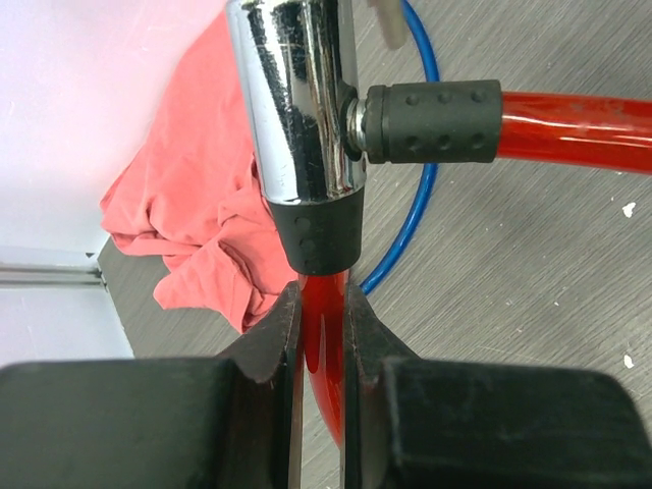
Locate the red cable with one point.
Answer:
(324, 347)

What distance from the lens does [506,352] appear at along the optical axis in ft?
1.047

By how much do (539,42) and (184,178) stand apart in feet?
1.425

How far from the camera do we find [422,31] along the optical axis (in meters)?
0.378

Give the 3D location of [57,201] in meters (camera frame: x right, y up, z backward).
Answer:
(-0.427, 0.072, -0.627)

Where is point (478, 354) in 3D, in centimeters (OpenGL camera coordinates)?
(12.6, -8.9, -33.1)

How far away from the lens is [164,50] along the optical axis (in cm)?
55.4

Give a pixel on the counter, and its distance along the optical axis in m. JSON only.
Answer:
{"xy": [530, 265], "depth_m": 0.315}

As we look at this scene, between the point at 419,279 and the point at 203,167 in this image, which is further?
the point at 203,167

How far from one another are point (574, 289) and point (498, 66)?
0.644ft

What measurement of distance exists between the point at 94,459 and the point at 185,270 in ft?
1.521

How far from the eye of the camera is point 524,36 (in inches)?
13.04

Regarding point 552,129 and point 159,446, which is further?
point 552,129

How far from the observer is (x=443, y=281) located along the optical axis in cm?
35.4

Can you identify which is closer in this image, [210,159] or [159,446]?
[159,446]

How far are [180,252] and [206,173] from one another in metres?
0.112

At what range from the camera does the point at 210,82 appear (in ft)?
1.783

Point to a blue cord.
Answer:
(420, 195)

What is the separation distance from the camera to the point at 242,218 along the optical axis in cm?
43.6

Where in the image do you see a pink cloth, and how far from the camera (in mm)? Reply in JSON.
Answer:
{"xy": [195, 214], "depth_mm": 521}

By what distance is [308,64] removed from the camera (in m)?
0.073
